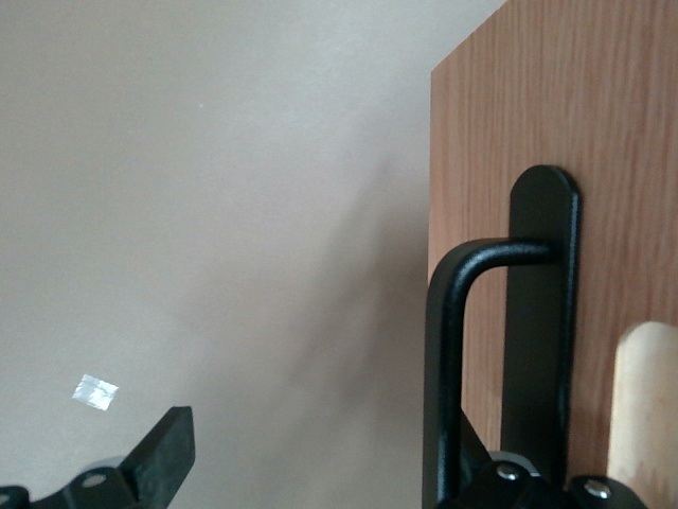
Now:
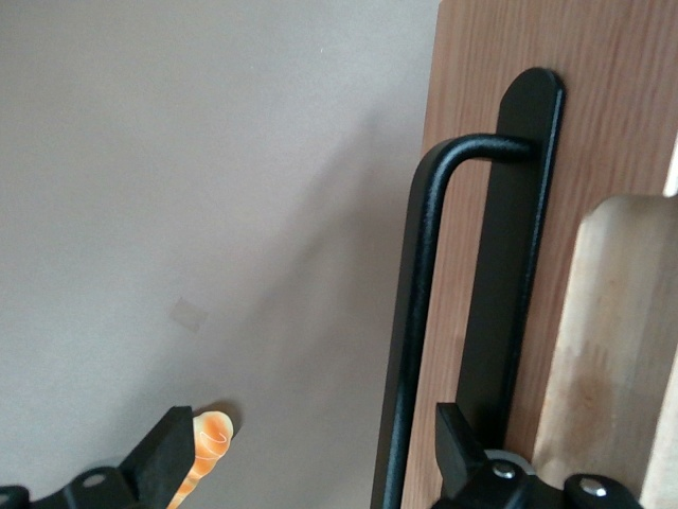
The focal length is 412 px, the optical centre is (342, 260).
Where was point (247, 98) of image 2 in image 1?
[127, 163]
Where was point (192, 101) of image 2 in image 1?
[69, 173]
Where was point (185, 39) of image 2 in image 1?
[54, 113]
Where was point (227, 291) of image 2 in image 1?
[131, 363]
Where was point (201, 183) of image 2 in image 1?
[90, 256]
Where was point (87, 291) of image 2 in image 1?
out of view
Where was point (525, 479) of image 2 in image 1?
on the gripper
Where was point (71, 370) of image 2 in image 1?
out of view
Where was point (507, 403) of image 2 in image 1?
moved
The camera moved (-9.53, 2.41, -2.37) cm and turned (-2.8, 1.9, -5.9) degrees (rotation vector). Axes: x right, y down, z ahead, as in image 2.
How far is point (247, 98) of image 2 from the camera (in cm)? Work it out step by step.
In image 1: (127, 163)
Lens distortion: small
Without the rotation = (127, 163) rotated by (2.8, -1.9, 5.9) degrees = (119, 116)
Disparity in x = 119 - 247 = -128 px
Pixels from centre = 119 - 342 = -223 px
Depth = (focal length * move right - pixels from centre * move ahead) / disparity = (412 * (-9.53) - (-223) * (-2.37)) / (-128) = (-3926.36 - 528.51) / (-128) = -4454.87 / (-128) = 34.8 cm
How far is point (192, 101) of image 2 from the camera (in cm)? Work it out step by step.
In image 1: (69, 173)
Lens distortion: small
Without the rotation = (69, 173) rotated by (2.8, -1.9, 5.9) degrees = (57, 120)
Disparity in x = 57 - 192 = -135 px
Pixels from centre = 57 - 342 = -285 px
Depth = (focal length * move right - pixels from centre * move ahead) / disparity = (412 * (-9.53) - (-285) * (-2.37)) / (-135) = (-3926.36 - 675.45) / (-135) = -4601.81 / (-135) = 34.1 cm
